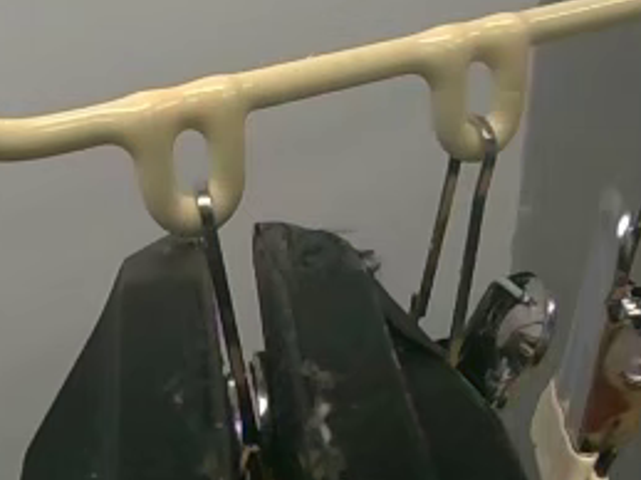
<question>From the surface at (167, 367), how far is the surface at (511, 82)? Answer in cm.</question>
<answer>The real-world distance between the surface at (167, 367) and the surface at (511, 82) is approximately 8 cm.</answer>
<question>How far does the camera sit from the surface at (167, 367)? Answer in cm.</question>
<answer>Along the camera's viewing axis, the surface at (167, 367) is 7 cm out.</answer>
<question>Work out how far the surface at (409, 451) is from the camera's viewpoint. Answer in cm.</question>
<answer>The camera depth at the surface at (409, 451) is 7 cm.</answer>
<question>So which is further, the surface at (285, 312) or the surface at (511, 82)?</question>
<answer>When the surface at (285, 312) and the surface at (511, 82) are compared by camera distance, the farther is the surface at (511, 82).</answer>
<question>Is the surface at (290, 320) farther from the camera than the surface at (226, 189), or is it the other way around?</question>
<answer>Comparing the surface at (226, 189) and the surface at (290, 320), the more distant object is the surface at (226, 189).</answer>
